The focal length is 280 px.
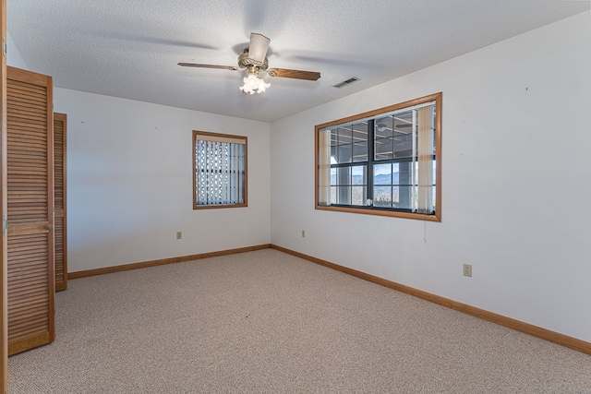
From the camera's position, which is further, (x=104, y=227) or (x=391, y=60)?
(x=104, y=227)

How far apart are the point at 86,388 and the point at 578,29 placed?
4.13 meters

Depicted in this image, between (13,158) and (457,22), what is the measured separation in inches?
135

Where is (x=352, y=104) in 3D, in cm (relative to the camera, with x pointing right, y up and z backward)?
(78, 127, -384)

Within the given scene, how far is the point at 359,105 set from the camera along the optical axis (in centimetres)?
374

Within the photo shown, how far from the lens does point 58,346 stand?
2.12m

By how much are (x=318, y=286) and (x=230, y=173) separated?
2715 mm

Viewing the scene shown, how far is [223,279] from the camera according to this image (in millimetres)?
3691

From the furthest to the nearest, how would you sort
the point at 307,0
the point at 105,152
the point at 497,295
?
the point at 105,152 > the point at 497,295 > the point at 307,0

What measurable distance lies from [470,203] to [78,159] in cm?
474

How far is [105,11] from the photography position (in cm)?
204

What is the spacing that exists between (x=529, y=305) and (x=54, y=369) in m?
3.57

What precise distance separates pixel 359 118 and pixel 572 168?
2204 mm

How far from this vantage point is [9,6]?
6.47 feet

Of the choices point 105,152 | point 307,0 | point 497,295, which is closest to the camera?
point 307,0

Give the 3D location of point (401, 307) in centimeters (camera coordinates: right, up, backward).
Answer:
(106, -111, -281)

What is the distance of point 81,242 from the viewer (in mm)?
3799

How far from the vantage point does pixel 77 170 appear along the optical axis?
375 cm

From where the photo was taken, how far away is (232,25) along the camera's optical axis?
86.6 inches

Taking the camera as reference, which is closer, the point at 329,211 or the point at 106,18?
the point at 106,18

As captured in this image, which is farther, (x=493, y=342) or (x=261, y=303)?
(x=261, y=303)

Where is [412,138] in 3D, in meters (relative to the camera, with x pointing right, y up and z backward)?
(1.35, 0.67, -3.23)

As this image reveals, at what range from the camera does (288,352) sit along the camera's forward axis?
204 centimetres
